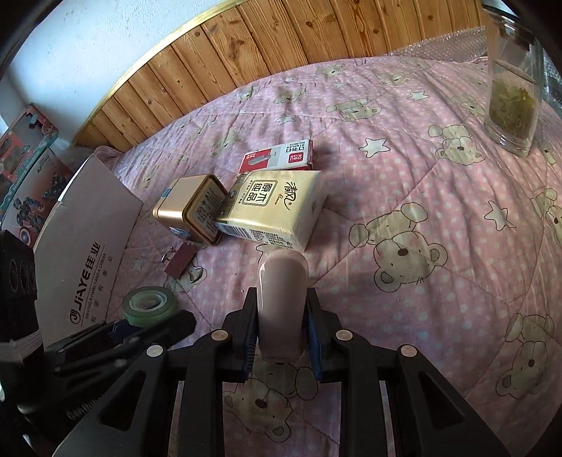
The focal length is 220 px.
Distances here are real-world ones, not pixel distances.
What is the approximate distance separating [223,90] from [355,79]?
0.33m

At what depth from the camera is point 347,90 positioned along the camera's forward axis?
251 mm

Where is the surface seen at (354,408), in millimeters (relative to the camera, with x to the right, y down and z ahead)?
(21, 47, 44)

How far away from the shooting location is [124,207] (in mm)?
253

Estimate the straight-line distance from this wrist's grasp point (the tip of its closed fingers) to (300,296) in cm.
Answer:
3.5

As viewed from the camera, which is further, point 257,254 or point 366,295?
point 257,254

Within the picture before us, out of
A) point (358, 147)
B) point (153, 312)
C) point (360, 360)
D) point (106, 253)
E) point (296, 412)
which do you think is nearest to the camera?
point (360, 360)

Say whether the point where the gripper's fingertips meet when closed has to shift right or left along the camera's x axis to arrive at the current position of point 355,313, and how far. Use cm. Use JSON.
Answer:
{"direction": "right", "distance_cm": 4.1}

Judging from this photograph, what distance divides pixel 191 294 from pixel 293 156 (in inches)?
5.72

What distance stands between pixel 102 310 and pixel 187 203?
0.650 ft

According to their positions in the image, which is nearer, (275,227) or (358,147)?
(275,227)

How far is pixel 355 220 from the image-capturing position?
143 mm

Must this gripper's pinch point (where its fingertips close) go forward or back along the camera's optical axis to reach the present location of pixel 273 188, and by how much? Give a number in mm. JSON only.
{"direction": "forward", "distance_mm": 21}

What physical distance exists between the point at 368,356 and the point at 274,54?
0.53 metres

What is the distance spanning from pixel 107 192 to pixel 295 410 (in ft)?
1.06

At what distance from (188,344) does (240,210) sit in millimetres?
110

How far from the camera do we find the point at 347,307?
0.12 m

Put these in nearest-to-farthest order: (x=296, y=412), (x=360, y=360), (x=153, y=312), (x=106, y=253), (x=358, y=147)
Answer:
(x=360, y=360) < (x=296, y=412) < (x=153, y=312) < (x=358, y=147) < (x=106, y=253)

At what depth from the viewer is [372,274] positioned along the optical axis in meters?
0.12

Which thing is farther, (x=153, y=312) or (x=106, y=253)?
(x=106, y=253)

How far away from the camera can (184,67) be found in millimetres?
369

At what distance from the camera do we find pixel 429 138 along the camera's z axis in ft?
0.51

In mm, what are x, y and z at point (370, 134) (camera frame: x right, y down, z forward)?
(89, -104, 184)

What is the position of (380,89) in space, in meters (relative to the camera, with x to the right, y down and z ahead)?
(0.141, -0.209, 0.227)

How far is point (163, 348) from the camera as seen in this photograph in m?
0.07

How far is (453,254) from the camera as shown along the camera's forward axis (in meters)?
0.10

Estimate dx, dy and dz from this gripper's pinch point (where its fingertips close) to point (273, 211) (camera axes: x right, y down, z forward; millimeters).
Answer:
(-6, -54, 11)
